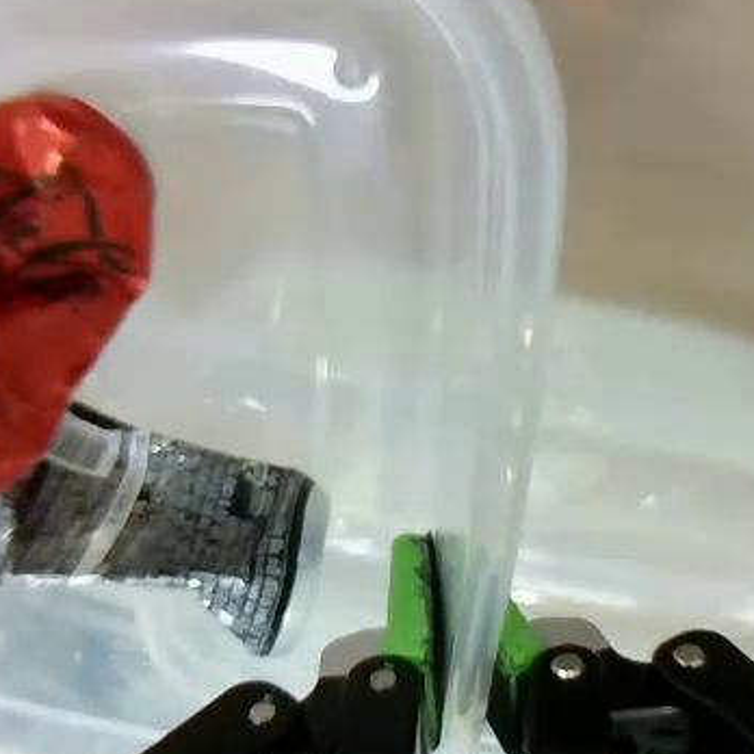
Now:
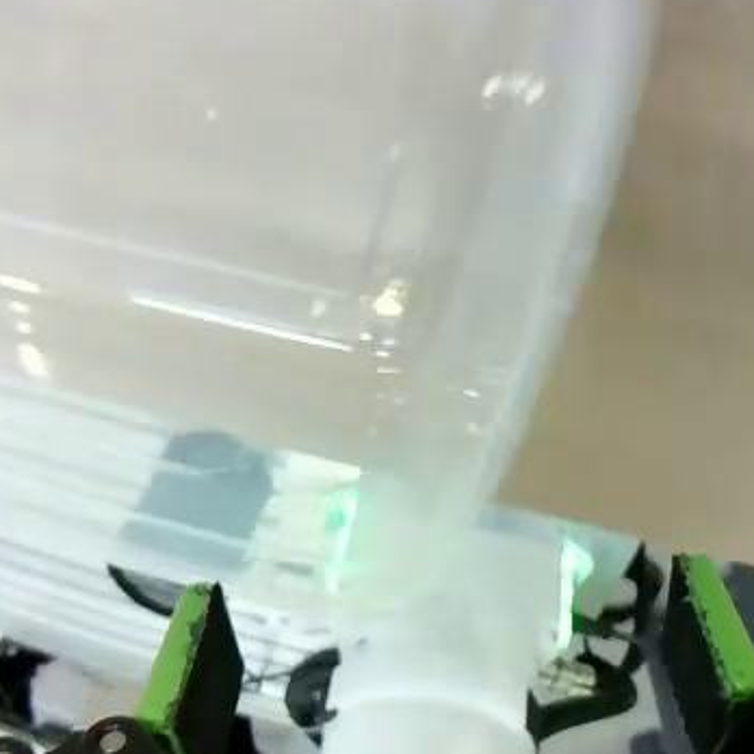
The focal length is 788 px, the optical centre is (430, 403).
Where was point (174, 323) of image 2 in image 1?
[611, 603]
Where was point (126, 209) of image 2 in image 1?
[593, 542]
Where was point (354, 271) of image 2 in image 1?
[749, 572]
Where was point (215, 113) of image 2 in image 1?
[677, 491]
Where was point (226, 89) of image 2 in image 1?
[688, 478]
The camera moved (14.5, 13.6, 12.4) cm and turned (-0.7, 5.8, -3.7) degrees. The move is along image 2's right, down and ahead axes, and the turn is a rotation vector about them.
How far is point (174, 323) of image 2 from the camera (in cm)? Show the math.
In image 1: (611, 603)
Lens distortion: too large to triangulate
Depth ≈ 28.6 cm
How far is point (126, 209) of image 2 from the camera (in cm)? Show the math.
In image 1: (593, 542)
Lens distortion: too large to triangulate
Depth ≈ 25.9 cm
